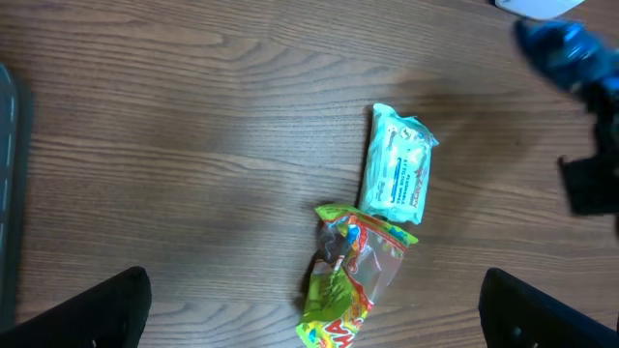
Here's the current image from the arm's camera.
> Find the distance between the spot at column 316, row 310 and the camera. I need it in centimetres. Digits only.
31.5
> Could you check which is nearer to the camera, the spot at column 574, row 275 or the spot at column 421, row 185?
spot at column 421, row 185
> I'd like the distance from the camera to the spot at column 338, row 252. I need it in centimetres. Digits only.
31.1
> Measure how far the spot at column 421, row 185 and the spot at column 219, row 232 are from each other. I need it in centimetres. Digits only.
22.5
